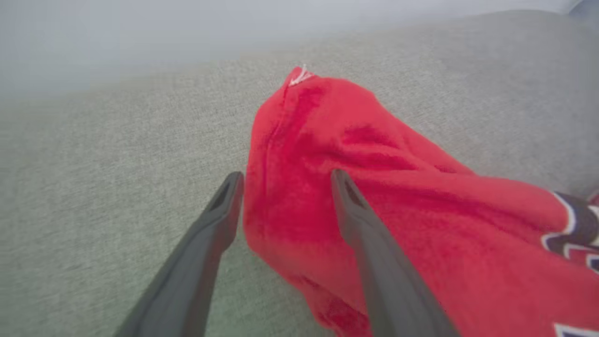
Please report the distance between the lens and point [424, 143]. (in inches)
5.1 in
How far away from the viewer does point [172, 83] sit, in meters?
0.186 m
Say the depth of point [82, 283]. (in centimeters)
11.1 cm
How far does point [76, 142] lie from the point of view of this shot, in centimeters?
15.2 cm
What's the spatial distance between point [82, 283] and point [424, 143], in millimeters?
199 mm
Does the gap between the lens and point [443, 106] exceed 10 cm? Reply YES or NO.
YES
